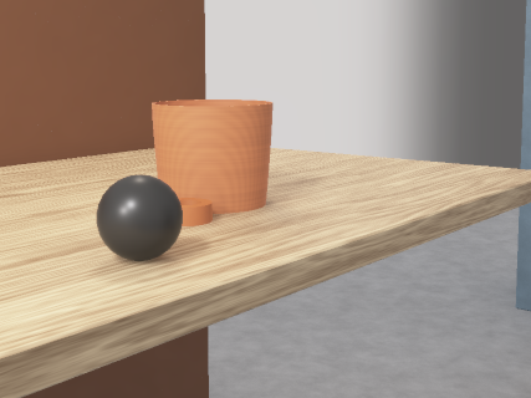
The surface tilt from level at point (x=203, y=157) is 86°.
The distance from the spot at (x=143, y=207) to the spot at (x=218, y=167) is 227 mm.
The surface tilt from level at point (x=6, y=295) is 0°.
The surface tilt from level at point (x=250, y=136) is 87°.
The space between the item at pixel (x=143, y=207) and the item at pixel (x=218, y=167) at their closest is 160 mm.
